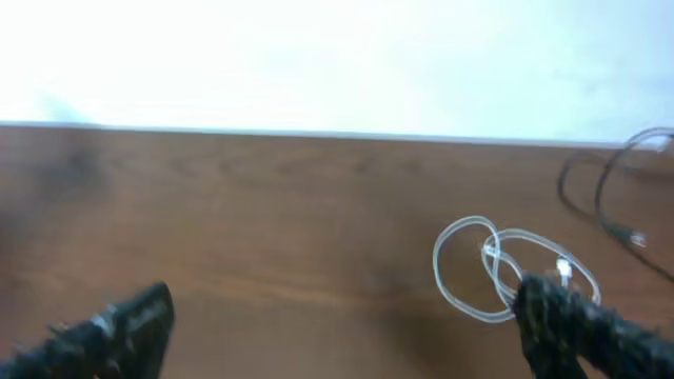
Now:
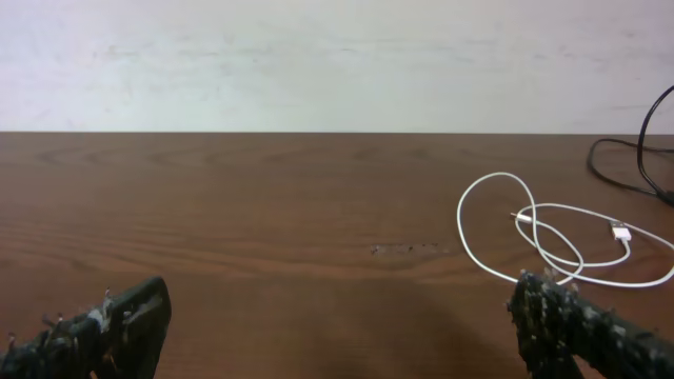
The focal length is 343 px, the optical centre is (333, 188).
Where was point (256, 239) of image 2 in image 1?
[271, 265]
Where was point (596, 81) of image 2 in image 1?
[583, 102]
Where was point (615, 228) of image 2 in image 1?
[559, 260]
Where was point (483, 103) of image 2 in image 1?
[476, 117]
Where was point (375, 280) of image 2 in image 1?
[365, 309]
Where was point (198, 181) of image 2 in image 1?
[217, 196]
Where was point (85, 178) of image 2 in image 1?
[117, 189]
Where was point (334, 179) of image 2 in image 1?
[335, 198]
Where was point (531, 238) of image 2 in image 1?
[491, 271]
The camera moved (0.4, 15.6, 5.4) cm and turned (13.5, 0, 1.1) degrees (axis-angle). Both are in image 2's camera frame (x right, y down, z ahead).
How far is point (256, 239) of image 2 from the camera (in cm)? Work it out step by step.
Same point in image 1: (271, 265)
Lens distortion: small
Without the rotation = (271, 265) rotated by (-13.5, 0, -1.1) degrees = (268, 358)
Disparity in y = 358 - 239 = 119 px
Pixels from centre = 358 - 188 = 170 px
Depth = (focal length × move down - pixels from centre × move ahead) / disparity = (343 × 15.6 - 170 × 5.4) / 119 = (5350.8 - 918) / 119 = 4432.8 / 119 = 37.3 cm
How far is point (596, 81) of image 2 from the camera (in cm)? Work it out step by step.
Same point in image 1: (583, 102)
Lens distortion: small
Without the rotation = (583, 102) rotated by (-13.5, 0, -1.1) degrees = (574, 180)
Disparity in y = 180 - 81 = 99 px
Pixels from centre = 180 - 188 = -8 px
Depth = (focal length × move down - pixels from centre × move ahead) / disparity = (343 × 15.6 - (-8) × 5.4) / 99 = (5350.8 - (-43.2)) / 99 = 5394 / 99 = 54.5 cm
